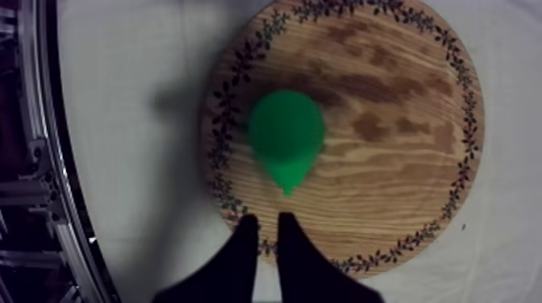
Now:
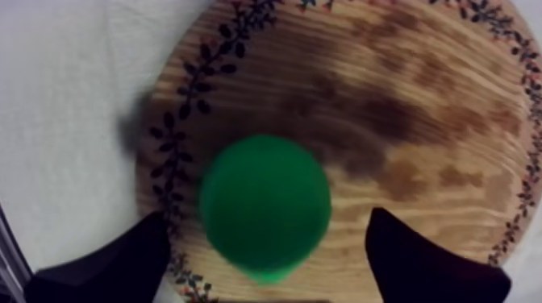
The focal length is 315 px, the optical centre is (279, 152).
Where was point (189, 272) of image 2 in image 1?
[232, 197]
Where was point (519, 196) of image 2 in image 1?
[463, 141]
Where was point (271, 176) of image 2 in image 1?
[291, 104]
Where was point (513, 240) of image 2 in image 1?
[468, 179]
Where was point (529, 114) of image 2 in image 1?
[457, 80]
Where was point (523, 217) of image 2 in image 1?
[471, 159]
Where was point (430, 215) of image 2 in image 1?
[395, 153]
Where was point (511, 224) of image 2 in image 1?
[462, 164]
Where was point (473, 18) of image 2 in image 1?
[403, 21]
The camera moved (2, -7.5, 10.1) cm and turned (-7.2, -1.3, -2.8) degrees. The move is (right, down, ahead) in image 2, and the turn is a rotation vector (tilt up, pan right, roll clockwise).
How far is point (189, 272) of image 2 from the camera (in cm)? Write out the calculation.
Match in image 1: (232, 197)
Lens distortion: too large to triangulate
Estimated depth ≈ 18.7 cm
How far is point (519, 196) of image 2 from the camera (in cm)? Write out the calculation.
Match in image 1: (463, 141)
Lens distortion: too large to triangulate
Estimated depth ≈ 19.6 cm
